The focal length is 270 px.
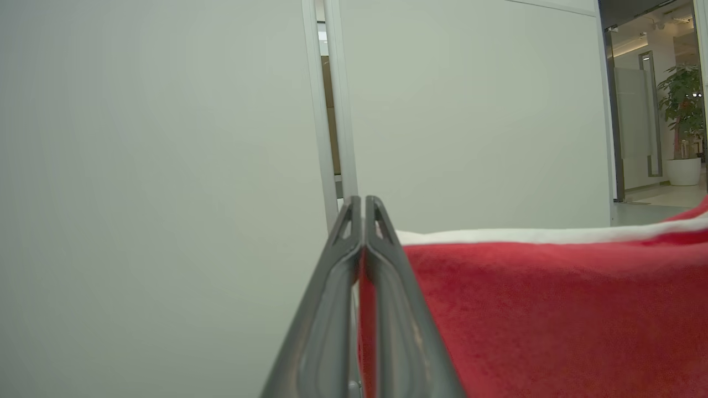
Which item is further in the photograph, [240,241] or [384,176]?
[384,176]

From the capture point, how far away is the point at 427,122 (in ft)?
2.35

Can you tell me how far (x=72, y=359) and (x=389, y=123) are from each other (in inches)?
33.67

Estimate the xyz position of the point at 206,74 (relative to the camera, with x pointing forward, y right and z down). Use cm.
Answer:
(57.2, -31.7, -25.0)

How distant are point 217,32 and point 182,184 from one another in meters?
0.34

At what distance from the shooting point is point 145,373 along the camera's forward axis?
547mm

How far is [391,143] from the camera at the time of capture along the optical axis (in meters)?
0.69

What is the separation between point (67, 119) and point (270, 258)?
48.6cm

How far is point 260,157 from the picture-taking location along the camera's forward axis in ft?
1.99

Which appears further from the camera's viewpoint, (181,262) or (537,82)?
(537,82)

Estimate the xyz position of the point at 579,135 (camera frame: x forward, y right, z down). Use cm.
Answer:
(87.5, 75.0, -18.2)

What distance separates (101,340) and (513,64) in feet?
4.05

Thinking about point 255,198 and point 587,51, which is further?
point 587,51

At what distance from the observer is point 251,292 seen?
606 millimetres

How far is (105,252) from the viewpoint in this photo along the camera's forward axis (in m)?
0.53

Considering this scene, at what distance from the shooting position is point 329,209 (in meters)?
0.65

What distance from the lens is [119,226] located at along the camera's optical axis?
0.53m
